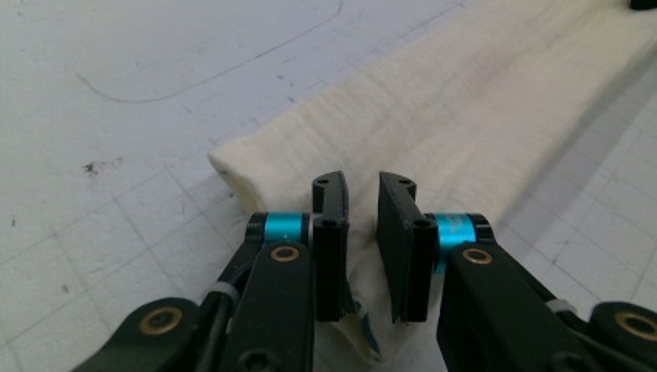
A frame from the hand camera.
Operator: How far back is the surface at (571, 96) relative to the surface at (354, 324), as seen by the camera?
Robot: 0.081 meters
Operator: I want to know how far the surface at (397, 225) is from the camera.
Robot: 0.081 meters
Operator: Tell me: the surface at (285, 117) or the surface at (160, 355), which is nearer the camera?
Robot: the surface at (160, 355)
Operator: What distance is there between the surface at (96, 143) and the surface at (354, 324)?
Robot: 0.117 meters
